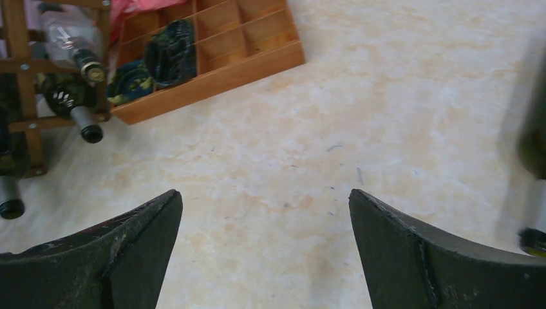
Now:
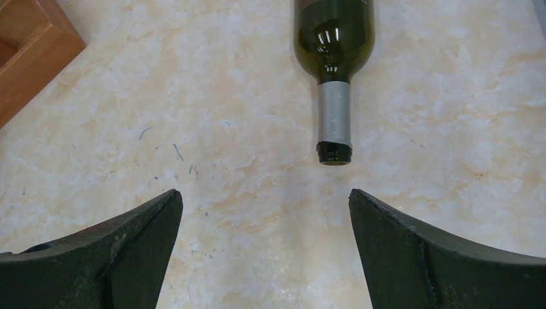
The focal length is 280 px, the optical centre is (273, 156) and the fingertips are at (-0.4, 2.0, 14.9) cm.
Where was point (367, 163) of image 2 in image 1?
out of view
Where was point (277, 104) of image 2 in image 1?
[470, 176]
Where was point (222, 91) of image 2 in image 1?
[419, 144]
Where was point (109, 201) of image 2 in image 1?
[282, 187]
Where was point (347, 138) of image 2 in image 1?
out of view
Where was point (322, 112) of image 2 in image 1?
[540, 204]
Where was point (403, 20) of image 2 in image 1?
out of view
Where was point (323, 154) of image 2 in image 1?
[529, 241]
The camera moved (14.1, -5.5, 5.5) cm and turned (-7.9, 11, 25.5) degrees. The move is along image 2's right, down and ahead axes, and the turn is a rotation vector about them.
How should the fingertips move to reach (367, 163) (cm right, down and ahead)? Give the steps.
Match in image 1: out of view, so can't triangulate
Depth by eye ≈ 26.8 cm
Right of the camera = (x - centre x) × depth / focal length = (367 - 273) × 26.8 / 280 = 9.0 cm
Down from the camera = (y - centre y) × depth / focal length = (163 - 156) × 26.8 / 280 = 0.7 cm
From the fingertips = (right, down, depth) - fingertips = (9.0, 0.7, 26.8) - (-0.4, 2.0, 14.9) = (9.4, -1.3, 11.9) cm
Between the fingers? no
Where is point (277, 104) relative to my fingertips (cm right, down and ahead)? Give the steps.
Match in image 1: (470, 176)
Lens distortion: small
Without the rotation = (470, 176) rotated by (7.9, -11, -25.5) degrees = (385, 70)
Parallax in x = 385 - 277 = 108 px
Pixels from centre = 385 - 273 = 112 px
Depth = (focal length × move right - pixels from centre × move ahead) / parallax = (280 × 14.1 - 112 × 5.5) / 108 = (3948 - 616) / 108 = 3332 / 108 = 30.9 cm
Right of the camera = (x - centre x) × depth / focal length = (277 - 273) × 30.9 / 280 = 0.4 cm
Down from the camera = (y - centre y) × depth / focal length = (104 - 156) × 30.9 / 280 = -5.7 cm
From the fingertips = (right, down, depth) - fingertips = (0.4, -5.7, 30.9) - (-0.4, 2.0, 14.9) = (0.8, -7.7, 16.0) cm
Between the fingers? no
